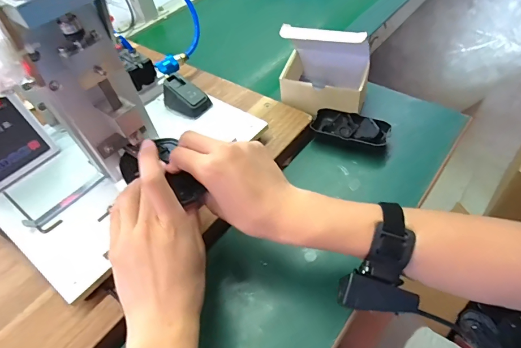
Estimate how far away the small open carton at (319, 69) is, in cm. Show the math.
Edges: (314, 29), (314, 116)
Physical size: about 12.9 cm
Size in the image = 116 - 29 = 87 px
Focal length: about 350 px
Depth = focal length * physical size / size in the image = 350 * 12.9 / 87 = 51.9 cm
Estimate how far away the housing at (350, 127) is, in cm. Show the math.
Edges: (315, 118), (389, 136)
Physical size: about 10.9 cm
Size in the image = sqrt((389 - 315)^2 + (136 - 118)^2) = 76 px
Depth = focal length * physical size / size in the image = 350 * 10.9 / 76 = 50.2 cm
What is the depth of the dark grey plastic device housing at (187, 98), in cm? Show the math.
Edges: (164, 79), (208, 109)
Physical size: about 7.6 cm
Size in the image = sqrt((208 - 164)^2 + (109 - 79)^2) = 53 px
Depth = focal length * physical size / size in the image = 350 * 7.6 / 53 = 50.2 cm
